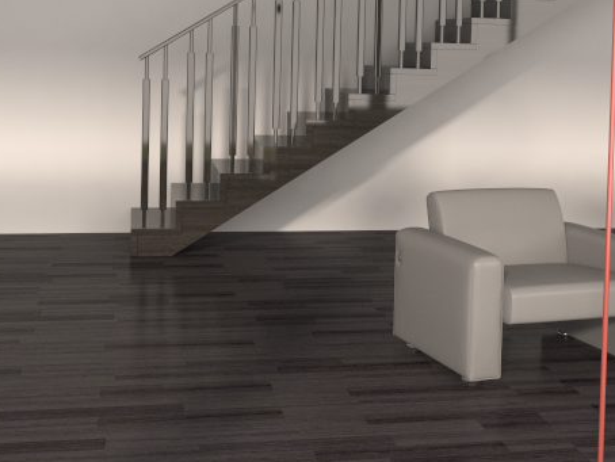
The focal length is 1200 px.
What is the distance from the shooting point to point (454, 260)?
4.97 meters

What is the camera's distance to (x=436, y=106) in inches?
354

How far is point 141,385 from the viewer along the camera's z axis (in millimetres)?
4960

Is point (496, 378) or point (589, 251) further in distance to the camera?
point (589, 251)

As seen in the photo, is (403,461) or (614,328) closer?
(403,461)

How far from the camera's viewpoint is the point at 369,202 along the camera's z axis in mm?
9025

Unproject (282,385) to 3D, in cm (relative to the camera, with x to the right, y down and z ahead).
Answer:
(-9, 61, 496)

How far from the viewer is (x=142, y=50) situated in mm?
8624

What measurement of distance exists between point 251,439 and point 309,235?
4.56 meters

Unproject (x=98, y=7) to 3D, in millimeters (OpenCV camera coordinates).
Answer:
(-1470, -1576, 8537)

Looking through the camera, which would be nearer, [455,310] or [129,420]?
[129,420]

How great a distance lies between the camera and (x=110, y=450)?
13.8 feet

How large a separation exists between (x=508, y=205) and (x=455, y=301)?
81 centimetres

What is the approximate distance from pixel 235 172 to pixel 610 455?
4231 mm

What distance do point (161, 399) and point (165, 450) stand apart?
0.60 meters

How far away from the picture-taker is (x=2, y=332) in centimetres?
582

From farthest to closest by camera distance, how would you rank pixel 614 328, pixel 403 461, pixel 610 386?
1. pixel 614 328
2. pixel 610 386
3. pixel 403 461

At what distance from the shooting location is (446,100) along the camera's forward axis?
899cm

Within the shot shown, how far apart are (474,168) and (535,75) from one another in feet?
2.83

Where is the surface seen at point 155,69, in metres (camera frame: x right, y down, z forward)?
(-1.08, -1.15, 8.66)

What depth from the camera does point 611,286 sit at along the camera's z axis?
4.97m

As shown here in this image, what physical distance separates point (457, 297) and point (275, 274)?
8.12 ft

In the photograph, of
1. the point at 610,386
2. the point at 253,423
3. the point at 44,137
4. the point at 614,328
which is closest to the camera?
the point at 253,423
